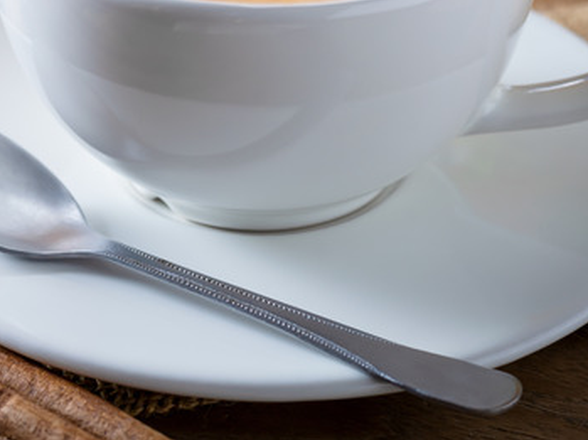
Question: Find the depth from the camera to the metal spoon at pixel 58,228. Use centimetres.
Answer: 34.4 cm

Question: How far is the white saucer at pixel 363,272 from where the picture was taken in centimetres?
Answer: 33.6 cm

